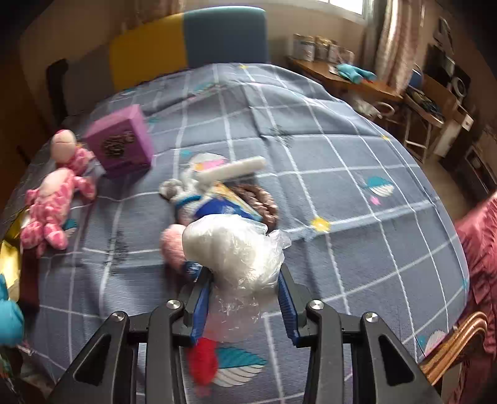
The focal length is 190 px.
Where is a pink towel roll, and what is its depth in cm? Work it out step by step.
Position in the image: (172, 245)
Endpoints: (172, 224), (173, 269)
Apparent span = sqrt((173 - 172)^2 + (269 - 224)^2) = 45 px
Real span: about 5.2 cm
Depth = focal length * real span / apparent span = 190 * 5.2 / 45 = 22.0 cm
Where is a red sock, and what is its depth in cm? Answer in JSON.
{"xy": [203, 357], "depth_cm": 13.8}
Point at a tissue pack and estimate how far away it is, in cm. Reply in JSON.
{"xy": [224, 208], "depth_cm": 21.7}
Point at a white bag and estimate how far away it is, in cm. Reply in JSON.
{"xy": [236, 249], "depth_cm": 9.3}
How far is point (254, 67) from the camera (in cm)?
52.1
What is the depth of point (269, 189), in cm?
29.3
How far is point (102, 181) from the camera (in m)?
0.302
